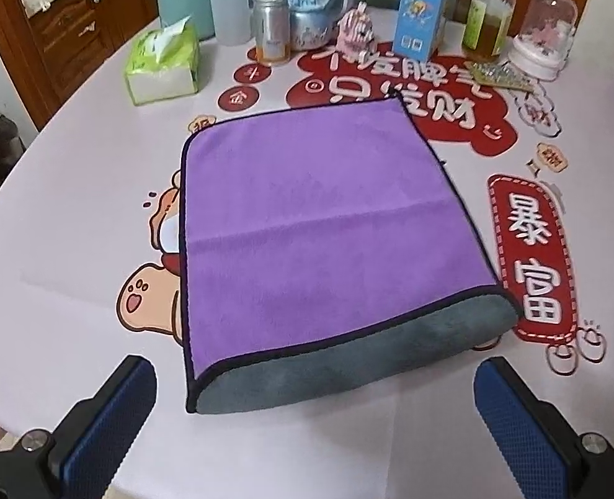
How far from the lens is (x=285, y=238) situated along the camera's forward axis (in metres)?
0.358

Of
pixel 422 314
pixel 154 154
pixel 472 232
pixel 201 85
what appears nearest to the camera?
pixel 422 314

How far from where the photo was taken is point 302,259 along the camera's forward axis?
13.61 inches

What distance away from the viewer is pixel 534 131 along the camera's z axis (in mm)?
469

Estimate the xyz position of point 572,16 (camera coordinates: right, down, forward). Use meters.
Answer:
(0.466, -0.412, 0.454)

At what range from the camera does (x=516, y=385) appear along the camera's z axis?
0.089 meters

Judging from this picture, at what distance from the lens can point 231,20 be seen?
0.541m

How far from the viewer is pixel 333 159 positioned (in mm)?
414

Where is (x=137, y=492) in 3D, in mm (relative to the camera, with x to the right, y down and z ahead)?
(-134, 191, 235)

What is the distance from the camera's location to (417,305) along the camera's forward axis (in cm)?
32.0

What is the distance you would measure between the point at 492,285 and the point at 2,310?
499mm

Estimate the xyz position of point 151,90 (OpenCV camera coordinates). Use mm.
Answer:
(-218, -223, 472)

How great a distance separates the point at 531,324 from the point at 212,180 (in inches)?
14.09

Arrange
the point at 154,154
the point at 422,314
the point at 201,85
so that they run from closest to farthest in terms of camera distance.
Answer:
1. the point at 422,314
2. the point at 154,154
3. the point at 201,85

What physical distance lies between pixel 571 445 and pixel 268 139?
16.62 inches

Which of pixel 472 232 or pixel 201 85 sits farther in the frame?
pixel 201 85

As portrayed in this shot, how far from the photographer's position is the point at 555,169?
427 mm

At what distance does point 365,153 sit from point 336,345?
0.748 ft

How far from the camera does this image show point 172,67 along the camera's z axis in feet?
1.486

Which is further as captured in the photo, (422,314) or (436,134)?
(436,134)

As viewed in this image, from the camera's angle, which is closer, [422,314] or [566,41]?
[422,314]

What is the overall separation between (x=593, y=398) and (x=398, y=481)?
0.209 m

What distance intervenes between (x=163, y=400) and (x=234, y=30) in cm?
56.2
